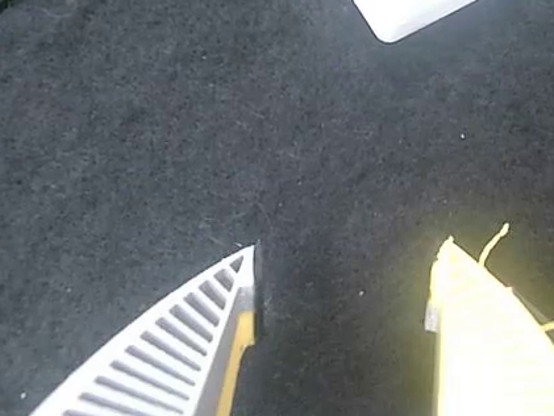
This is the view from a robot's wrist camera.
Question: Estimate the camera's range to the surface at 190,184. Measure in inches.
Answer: ~6.0 in

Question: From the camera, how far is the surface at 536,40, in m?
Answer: ~0.162 m

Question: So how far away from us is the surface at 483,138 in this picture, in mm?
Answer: ~156 mm

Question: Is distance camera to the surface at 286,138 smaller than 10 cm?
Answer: no

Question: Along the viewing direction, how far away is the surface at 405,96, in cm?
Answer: ~15.7 cm

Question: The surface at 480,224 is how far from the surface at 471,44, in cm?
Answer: ~5.1 cm

